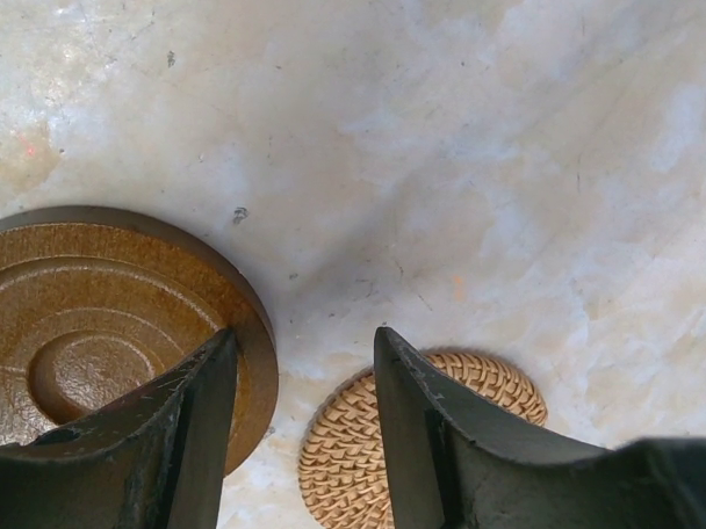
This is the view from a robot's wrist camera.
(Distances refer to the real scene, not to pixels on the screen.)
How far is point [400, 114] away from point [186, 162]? 6 cm.
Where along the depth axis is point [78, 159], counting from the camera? 13 cm.
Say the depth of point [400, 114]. 14 cm.
